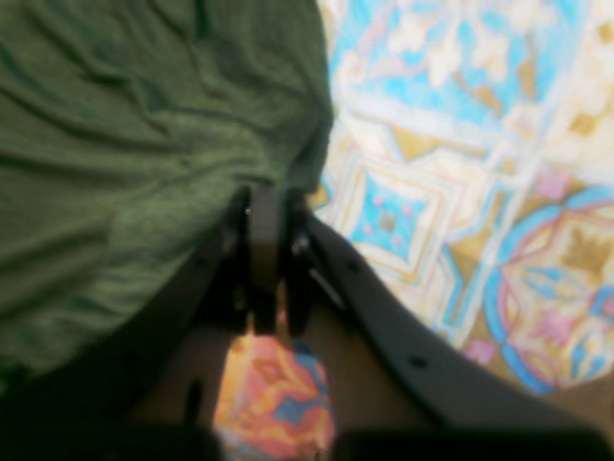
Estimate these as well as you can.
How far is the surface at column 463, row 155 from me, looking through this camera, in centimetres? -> About 15.3cm.
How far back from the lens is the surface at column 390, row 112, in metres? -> About 0.156m.
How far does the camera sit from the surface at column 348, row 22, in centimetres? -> About 15.5cm.
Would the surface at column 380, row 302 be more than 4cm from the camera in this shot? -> Yes.
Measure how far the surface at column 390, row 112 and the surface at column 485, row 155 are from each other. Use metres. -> About 0.043m.
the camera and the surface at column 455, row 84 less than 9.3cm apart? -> No.
